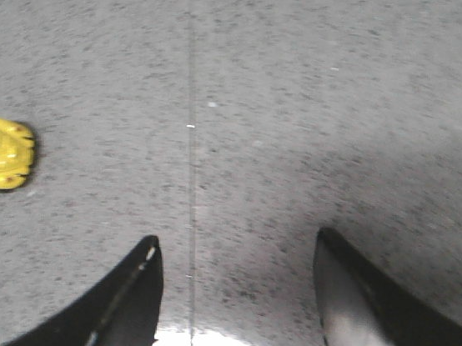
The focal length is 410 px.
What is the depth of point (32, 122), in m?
0.284
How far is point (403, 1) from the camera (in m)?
0.279
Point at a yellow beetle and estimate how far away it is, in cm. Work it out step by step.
Pixel: (2, 142)
Endpoints: (2, 119), (2, 188)
Apparent span = 188 − 119 = 69 px
True span ≈ 4.4 cm
Distance = focal length × true span / apparent span = 410 × 4.4 / 69 = 26.1 cm
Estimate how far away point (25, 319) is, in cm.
24.5
